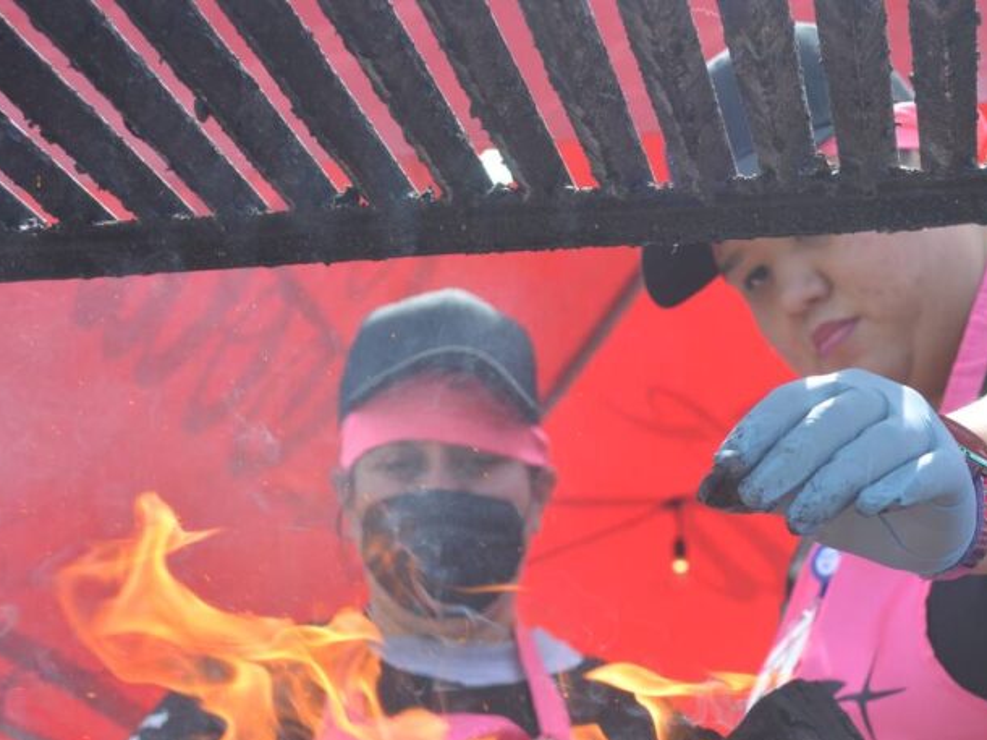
farther item, the person wearing black cap at (x=434, y=567) vs the gray latex glove: the person wearing black cap
more remote of the black baseball cap at (x=696, y=256) and the point at (x=293, y=331): the point at (x=293, y=331)
direct distance the point at (x=648, y=617)–the gray latex glove at (x=851, y=472): 6.3 feet
the point at (x=648, y=617) depth value: 10.3 feet
the point at (x=546, y=599) depth from viewpoint: 10.1 feet
the point at (x=216, y=389) observed depth: 8.4 feet
straight-line distance the black baseball cap at (x=696, y=256) to the person wearing black cap at (x=434, y=567): 2.1 feet
